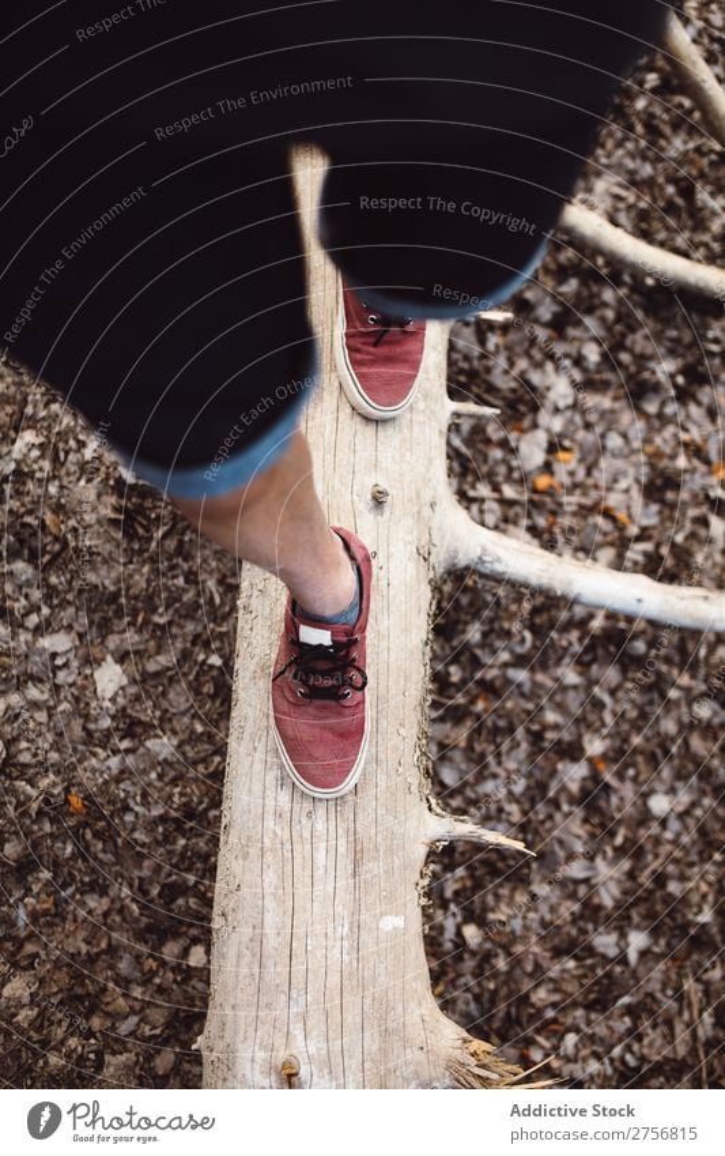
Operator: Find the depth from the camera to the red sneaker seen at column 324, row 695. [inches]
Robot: 51.2 inches.
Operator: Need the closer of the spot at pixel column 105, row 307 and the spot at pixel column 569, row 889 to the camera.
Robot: The spot at pixel column 105, row 307.
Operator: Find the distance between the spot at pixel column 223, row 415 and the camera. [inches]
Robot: 40.3 inches.
